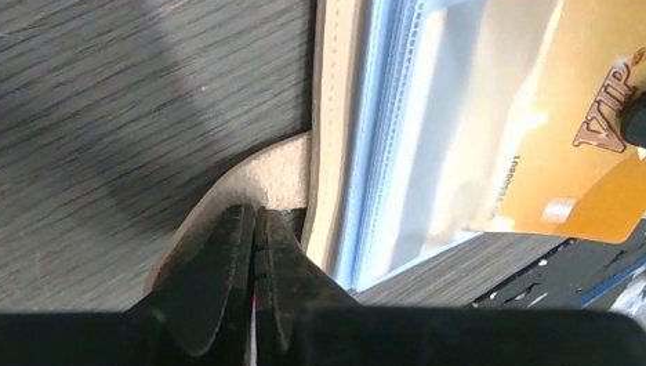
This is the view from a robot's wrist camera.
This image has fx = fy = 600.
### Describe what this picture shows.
A dark gripper is at a tan strap or flap attached to a card holder with clear blue-edged sleeves, with a yellow-orange card on the right, all on a dark grey wood-grain surface.

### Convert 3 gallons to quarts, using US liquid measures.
12 quarts

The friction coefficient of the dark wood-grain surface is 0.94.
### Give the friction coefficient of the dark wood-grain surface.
0.94

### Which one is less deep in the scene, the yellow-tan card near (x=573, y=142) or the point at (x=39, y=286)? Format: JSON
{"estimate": "point at (x=39, y=286)"}

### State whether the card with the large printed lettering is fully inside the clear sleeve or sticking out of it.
sticking out

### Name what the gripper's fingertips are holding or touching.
a tan strap or flap

